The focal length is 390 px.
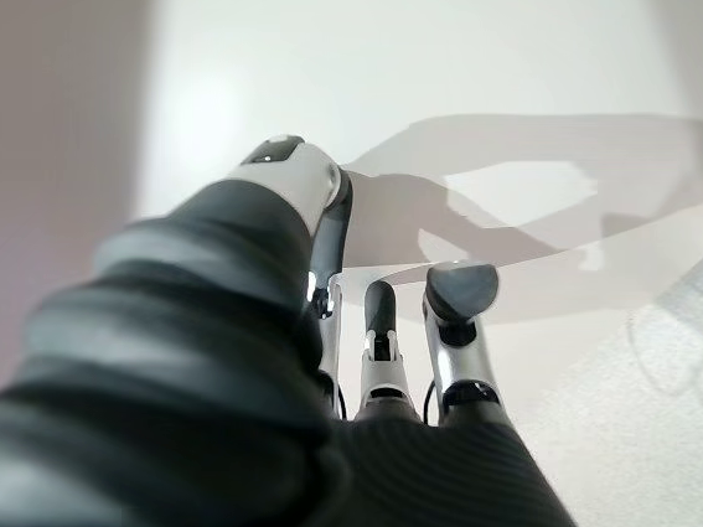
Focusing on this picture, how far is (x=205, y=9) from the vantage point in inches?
5.82

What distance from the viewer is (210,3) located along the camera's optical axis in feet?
0.481

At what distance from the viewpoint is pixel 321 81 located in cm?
16.3

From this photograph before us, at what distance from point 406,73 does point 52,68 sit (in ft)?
0.498

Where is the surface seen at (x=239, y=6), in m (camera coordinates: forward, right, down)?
(0.147, -0.045, -0.103)

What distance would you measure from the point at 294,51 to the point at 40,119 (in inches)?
4.74

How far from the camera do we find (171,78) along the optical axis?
161mm

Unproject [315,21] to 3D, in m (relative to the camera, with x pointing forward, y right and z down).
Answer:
(0.151, -0.015, -0.098)

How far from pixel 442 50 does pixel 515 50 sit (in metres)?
0.030

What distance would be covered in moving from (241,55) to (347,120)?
5.3 cm

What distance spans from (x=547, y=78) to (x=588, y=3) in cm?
2.9

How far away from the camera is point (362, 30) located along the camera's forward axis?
0.503ft

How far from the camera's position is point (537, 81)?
168mm

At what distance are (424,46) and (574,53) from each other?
63 millimetres

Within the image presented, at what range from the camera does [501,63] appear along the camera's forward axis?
0.535ft

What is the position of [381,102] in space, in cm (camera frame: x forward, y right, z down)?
(16.9, 1.3, -7.2)

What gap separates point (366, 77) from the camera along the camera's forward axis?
16.3 cm

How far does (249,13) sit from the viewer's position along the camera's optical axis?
0.488 ft
